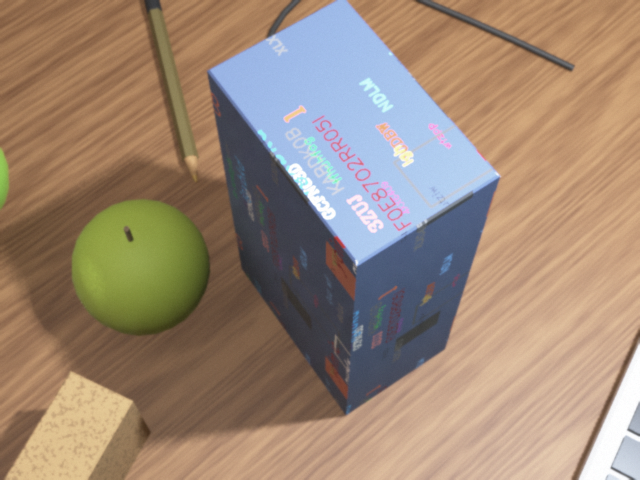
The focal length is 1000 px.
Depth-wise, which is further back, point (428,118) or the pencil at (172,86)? That's the pencil at (172,86).
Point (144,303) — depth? 42.6 centimetres, roughly.
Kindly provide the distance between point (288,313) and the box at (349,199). My estimate is 13.5 centimetres.
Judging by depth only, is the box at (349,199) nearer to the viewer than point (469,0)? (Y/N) Y
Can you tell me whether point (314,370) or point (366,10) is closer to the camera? Should be point (314,370).
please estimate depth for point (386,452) It's 44.4 centimetres away.
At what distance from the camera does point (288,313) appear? Maybe 44.0 centimetres.
